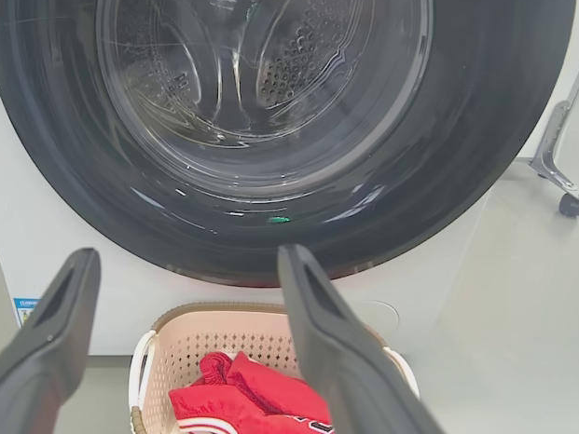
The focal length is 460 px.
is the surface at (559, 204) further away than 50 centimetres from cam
Yes
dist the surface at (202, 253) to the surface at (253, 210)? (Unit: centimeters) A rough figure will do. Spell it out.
Seven centimetres
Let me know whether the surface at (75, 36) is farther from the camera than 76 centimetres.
No
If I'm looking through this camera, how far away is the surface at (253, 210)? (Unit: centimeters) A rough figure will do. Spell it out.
Forty-eight centimetres
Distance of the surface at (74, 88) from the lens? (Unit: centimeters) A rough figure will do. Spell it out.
Thirty-nine centimetres
